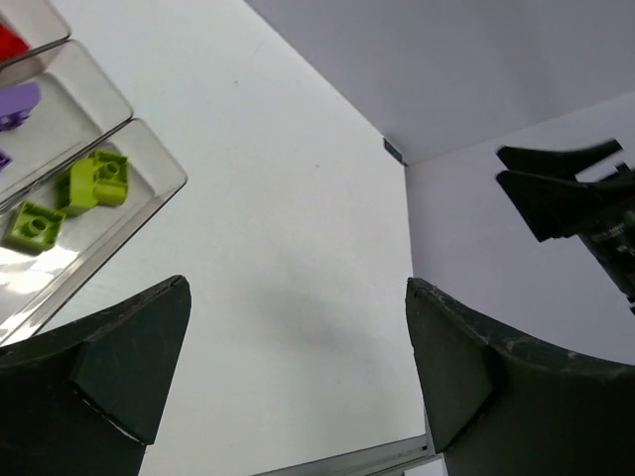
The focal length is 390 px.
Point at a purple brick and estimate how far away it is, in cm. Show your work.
Pixel: (18, 99)
Edge pixels: (20, 84), (20, 124)
Span in the image = 124 − 84 = 40 px
Real span ≈ 3.2 cm
Distance from the camera = focal length × real span / span in the image = 390 × 3.2 / 40 = 31.2 cm
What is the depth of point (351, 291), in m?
0.72
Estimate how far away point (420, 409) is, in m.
0.86
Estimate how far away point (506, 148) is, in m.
0.45
